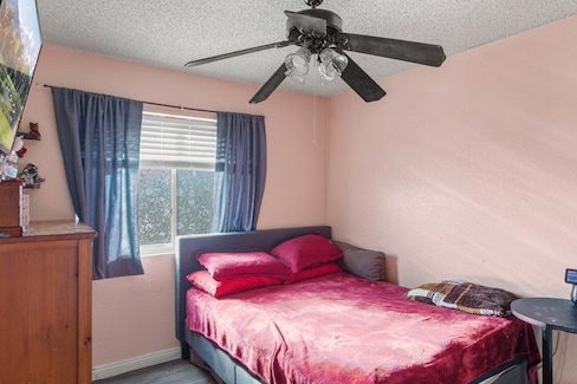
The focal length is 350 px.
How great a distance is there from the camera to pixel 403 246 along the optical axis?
10.5ft

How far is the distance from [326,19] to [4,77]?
128cm

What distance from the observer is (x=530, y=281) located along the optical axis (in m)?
2.32

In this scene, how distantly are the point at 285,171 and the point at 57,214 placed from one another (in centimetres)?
206

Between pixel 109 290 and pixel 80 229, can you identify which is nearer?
pixel 80 229

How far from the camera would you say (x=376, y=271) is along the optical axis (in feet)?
10.6

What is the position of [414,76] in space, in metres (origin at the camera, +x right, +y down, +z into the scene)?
(1.14, -1.04, 3.11)

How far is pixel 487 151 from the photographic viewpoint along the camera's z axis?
257 centimetres

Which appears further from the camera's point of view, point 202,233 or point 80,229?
point 202,233

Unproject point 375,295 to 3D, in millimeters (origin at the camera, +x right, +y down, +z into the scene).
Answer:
(699, 830, 2766)

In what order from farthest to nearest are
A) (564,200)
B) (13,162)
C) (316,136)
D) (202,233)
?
(316,136) > (202,233) > (13,162) > (564,200)

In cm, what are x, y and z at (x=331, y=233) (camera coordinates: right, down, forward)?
(51, 48, 406)

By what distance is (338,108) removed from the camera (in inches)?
158

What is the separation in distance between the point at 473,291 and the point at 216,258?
2006mm

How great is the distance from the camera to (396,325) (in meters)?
2.12

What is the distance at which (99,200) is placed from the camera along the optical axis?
2.89 metres

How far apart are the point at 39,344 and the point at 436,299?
2353mm

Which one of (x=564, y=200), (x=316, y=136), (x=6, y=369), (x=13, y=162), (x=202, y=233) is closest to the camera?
(x=6, y=369)

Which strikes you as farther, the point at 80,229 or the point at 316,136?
the point at 316,136

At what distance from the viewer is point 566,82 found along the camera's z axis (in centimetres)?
214

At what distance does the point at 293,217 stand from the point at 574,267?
2524mm

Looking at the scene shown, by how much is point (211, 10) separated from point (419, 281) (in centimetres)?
264

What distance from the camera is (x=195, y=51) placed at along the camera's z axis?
109 inches
